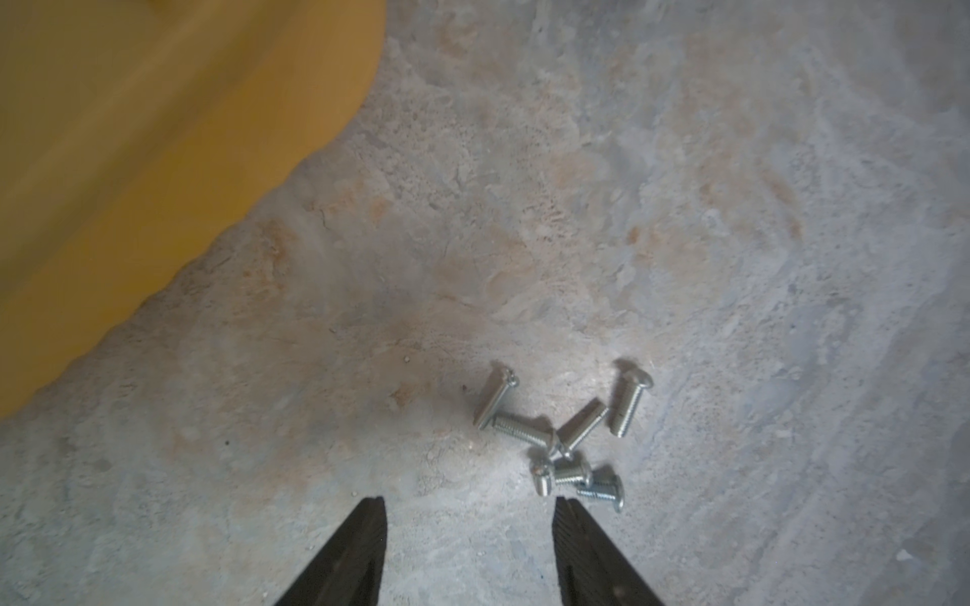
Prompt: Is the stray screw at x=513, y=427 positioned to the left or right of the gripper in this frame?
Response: Right

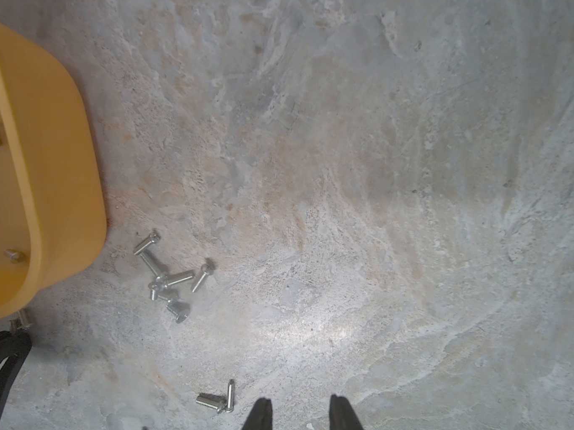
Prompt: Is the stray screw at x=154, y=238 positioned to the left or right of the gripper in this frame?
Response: Left

